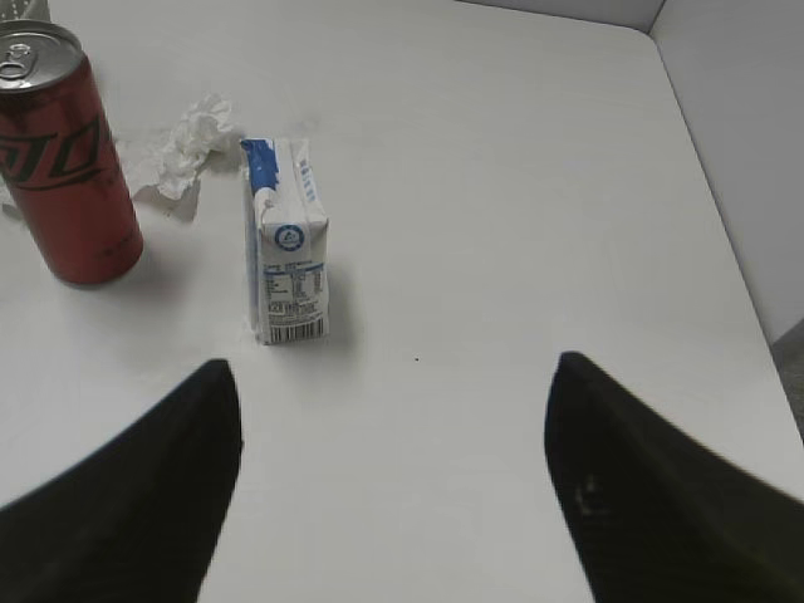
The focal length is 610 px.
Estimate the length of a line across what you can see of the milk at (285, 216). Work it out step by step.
True span ≈ 11.3 cm
Edge pixels: (282, 139), (292, 340)
Apparent span = √((292 − 282)² + (340 − 139)²) = 201 px
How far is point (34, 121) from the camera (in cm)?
27.6
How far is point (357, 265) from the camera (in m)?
0.41
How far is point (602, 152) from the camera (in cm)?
51.2
